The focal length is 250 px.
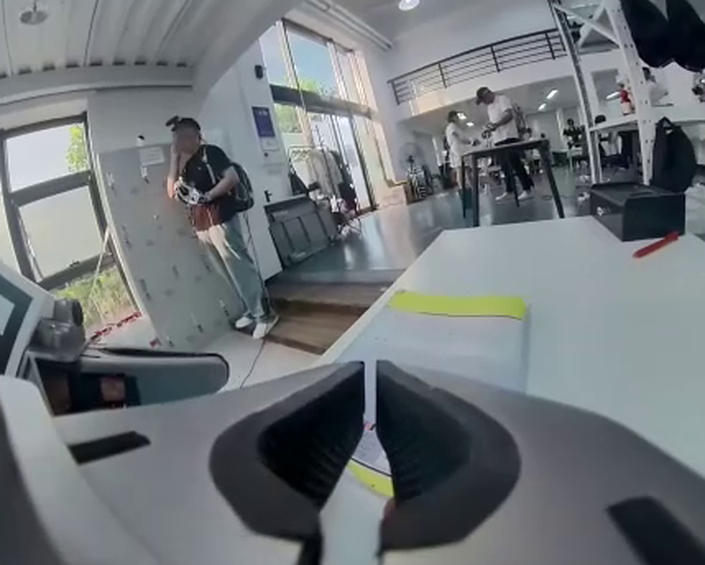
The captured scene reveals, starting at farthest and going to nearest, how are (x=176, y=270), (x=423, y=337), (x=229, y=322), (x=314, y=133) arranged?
(x=314, y=133) > (x=229, y=322) > (x=176, y=270) > (x=423, y=337)

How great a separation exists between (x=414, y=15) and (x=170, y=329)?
7.18 m

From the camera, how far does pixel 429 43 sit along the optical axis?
4.03 m

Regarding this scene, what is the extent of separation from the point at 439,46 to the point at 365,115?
2519 mm

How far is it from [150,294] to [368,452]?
90.86 inches

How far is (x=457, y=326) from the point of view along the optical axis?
0.29 metres

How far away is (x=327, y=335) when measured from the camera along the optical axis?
5.458 ft

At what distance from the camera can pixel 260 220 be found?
2447mm

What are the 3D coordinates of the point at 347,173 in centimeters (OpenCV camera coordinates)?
(-9.8, -179.6, 383.4)

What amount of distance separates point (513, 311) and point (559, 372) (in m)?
0.10

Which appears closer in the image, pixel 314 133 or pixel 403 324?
pixel 403 324

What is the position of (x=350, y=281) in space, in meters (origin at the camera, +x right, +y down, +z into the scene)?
(-0.015, -0.006, 2.108)

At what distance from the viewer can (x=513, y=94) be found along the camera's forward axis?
3835mm

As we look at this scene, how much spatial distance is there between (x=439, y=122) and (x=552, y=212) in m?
4.48

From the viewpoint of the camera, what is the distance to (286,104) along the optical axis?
3.32m

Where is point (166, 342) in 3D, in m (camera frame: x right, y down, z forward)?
(-1.576, 0.554, 1.884)

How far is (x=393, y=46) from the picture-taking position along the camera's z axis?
4.44 metres

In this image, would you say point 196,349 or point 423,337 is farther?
point 196,349

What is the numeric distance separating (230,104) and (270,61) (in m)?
1.46

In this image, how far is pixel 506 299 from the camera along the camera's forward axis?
292 millimetres

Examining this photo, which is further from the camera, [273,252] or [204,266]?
[273,252]

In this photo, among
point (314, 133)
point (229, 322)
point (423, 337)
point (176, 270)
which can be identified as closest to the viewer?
point (423, 337)

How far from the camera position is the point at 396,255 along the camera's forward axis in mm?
2146
